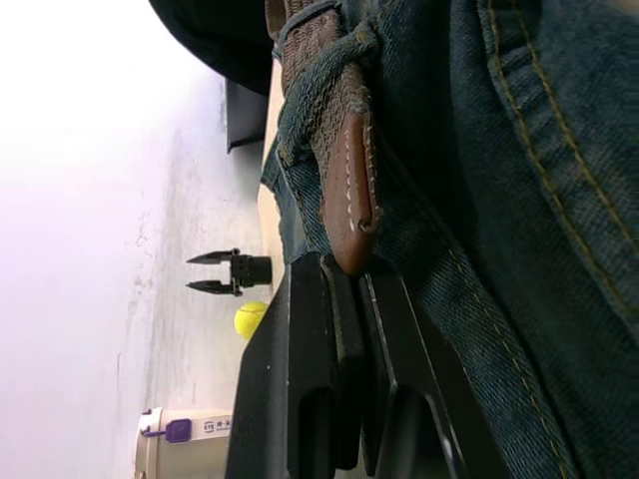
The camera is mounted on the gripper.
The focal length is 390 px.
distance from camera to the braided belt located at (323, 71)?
10.2 centimetres.

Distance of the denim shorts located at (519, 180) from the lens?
9.6 centimetres.

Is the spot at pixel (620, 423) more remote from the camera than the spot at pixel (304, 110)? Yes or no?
No.

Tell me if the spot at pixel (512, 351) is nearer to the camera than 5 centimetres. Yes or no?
No.

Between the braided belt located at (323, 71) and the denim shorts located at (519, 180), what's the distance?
5.6 centimetres.

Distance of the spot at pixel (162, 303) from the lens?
68.5 centimetres.

